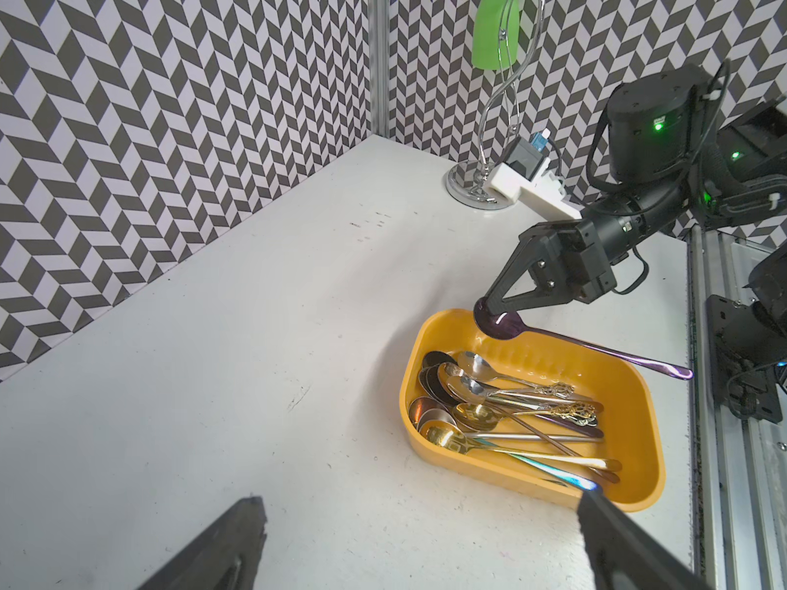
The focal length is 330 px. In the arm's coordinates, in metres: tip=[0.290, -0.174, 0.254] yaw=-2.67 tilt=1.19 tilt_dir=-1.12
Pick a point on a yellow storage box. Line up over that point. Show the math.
Yellow storage box: at (635, 434)
Where the gripper would land: (388, 578)
Error right in the image ≈ 0.240 m
Error up in the image ≈ 0.103 m
Image right, in the arm's axes = (cos(yaw), sin(yaw)) = (cos(-2.67), sin(-2.67)) = (-0.891, -0.454)
Image up, in the arm's axes = (-sin(yaw), cos(yaw)) = (0.454, -0.891)
Move = error right · image right + error up · image up = 0.240 · (-0.891, -0.454) + 0.103 · (0.454, -0.891) = (-0.167, -0.201) m
Goal = tip + move = (0.290, -0.174) + (-0.167, -0.201) = (0.123, -0.375) m
Distance to move = √((-0.167)² + (-0.201)²) = 0.261 m
Lined up before moving (within 0.02 m)? 0.261 ≥ 0.02, so no
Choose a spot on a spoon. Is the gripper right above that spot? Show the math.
Spoon: at (594, 348)
Where the gripper would land: (388, 578)
Error right in the image ≈ 0.220 m
Error up in the image ≈ 0.183 m
Image right, in the arm's axes = (cos(yaw), sin(yaw)) = (cos(-2.67), sin(-2.67)) = (-0.891, -0.454)
Image up, in the arm's axes = (-sin(yaw), cos(yaw)) = (0.454, -0.891)
Move = error right · image right + error up · image up = 0.220 · (-0.891, -0.454) + 0.183 · (0.454, -0.891) = (-0.113, -0.263) m
Goal = tip + move = (0.290, -0.174) + (-0.113, -0.263) = (0.177, -0.437) m
Distance to move = √((-0.113)² + (-0.263)²) = 0.286 m
Lined up (within 0.02 m)? 0.286 ≥ 0.02, so no
